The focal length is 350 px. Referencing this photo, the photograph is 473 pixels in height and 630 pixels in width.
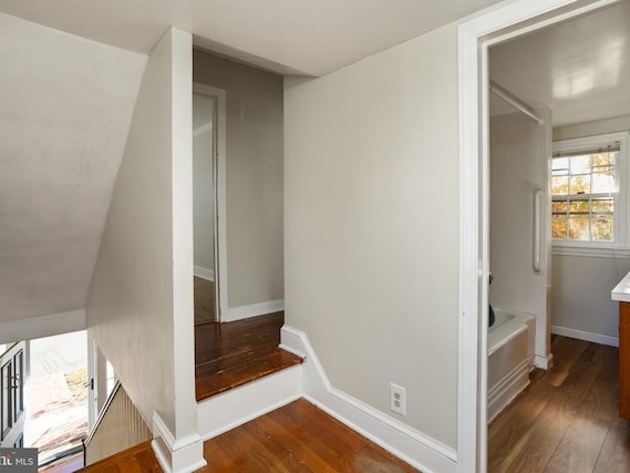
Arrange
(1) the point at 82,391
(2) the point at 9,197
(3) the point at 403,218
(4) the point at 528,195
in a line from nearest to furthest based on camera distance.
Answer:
1. (3) the point at 403,218
2. (2) the point at 9,197
3. (4) the point at 528,195
4. (1) the point at 82,391

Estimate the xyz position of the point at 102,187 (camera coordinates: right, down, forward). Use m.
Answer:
(-1.36, -0.31, 2.21)

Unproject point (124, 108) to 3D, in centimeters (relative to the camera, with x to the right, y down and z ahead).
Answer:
(-103, -69, 187)

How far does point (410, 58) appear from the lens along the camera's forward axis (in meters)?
1.61

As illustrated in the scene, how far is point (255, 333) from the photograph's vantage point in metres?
2.67

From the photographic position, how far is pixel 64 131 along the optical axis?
182 centimetres

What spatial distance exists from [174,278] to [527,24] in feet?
5.76

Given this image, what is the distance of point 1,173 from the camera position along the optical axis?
1857 mm

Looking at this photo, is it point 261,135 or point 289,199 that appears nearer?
point 289,199

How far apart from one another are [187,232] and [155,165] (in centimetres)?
39

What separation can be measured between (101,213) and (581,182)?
4228 mm

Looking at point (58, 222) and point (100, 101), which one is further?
point (58, 222)

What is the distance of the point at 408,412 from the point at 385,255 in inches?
30.4

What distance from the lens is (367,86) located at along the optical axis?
1.80 m

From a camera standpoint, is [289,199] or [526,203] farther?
[526,203]

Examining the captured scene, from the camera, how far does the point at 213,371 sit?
2.04m

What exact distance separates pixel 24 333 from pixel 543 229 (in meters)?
4.44

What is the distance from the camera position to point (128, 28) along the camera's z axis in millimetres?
1496

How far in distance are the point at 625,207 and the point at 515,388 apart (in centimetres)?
204

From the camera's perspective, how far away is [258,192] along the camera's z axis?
10.2 ft

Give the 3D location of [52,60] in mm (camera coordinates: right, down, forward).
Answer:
(-1184, -795, 1566)

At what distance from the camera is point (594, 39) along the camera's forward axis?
1752 millimetres

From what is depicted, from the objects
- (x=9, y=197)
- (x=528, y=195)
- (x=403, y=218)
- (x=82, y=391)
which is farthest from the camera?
(x=82, y=391)
